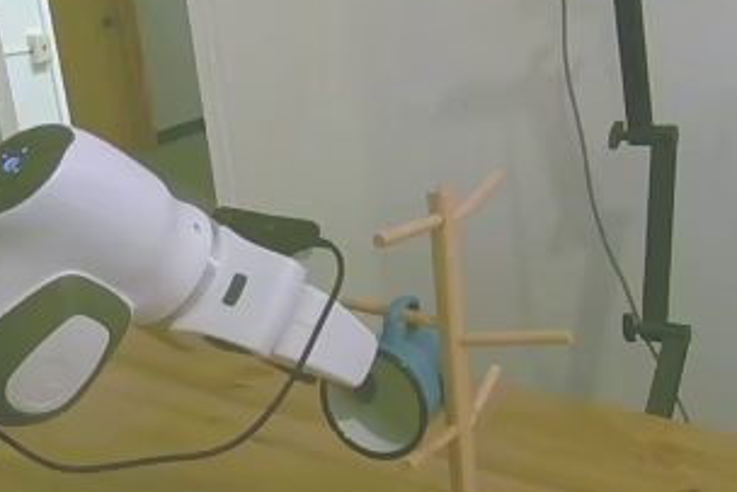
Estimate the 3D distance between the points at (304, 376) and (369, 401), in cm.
6.6
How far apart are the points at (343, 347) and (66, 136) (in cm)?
22.0
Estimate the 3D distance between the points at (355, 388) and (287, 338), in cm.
14.1
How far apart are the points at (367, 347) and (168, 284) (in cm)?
14.0
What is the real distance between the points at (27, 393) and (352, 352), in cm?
20.5
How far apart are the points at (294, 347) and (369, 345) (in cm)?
6.1
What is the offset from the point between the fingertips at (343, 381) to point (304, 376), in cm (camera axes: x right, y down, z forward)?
-3.1, -0.2, 1.1
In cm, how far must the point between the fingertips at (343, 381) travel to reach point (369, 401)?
3.8
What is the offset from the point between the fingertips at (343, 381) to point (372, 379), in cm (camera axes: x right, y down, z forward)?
2.0, -0.9, -3.6
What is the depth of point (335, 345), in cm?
61.0
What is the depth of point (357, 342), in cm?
62.2
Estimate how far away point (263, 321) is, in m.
0.583
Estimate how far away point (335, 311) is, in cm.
61.0
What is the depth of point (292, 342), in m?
0.596
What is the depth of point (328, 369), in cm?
60.8
